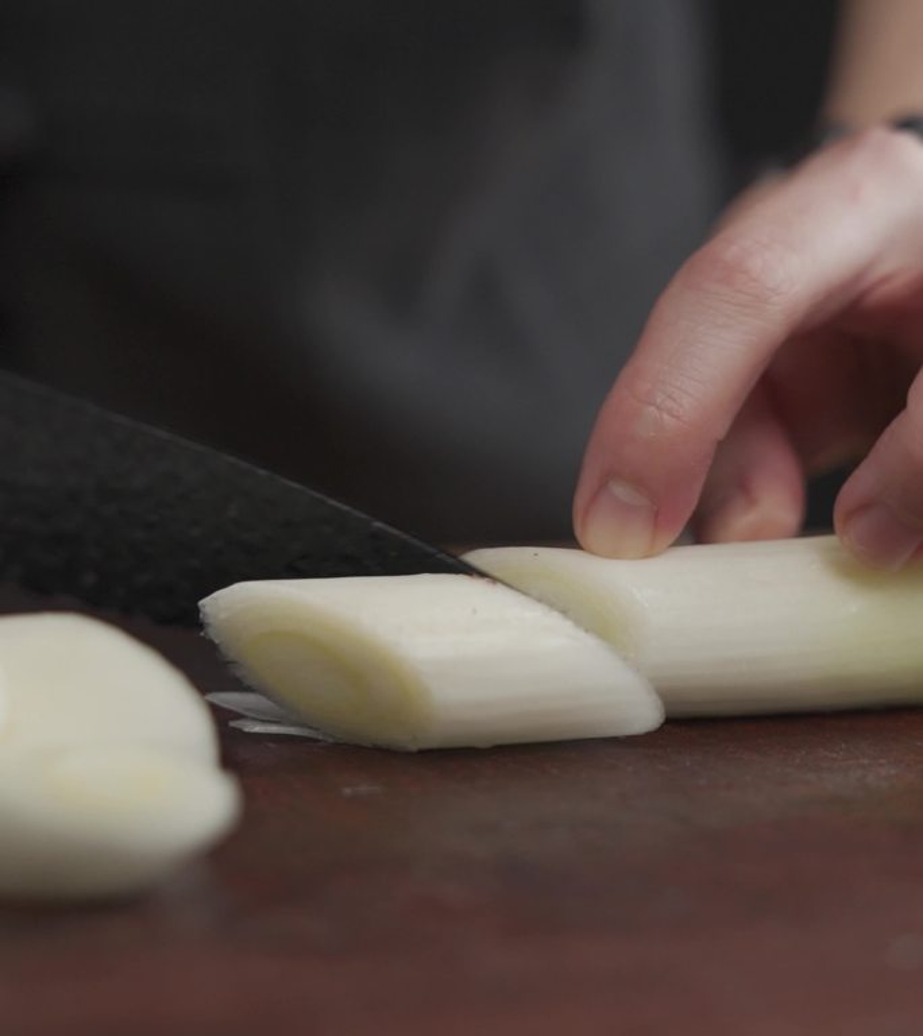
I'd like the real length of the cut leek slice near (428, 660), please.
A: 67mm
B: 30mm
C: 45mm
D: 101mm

A

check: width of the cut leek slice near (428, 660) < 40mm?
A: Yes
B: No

A

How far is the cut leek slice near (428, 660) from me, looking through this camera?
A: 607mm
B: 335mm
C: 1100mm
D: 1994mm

B

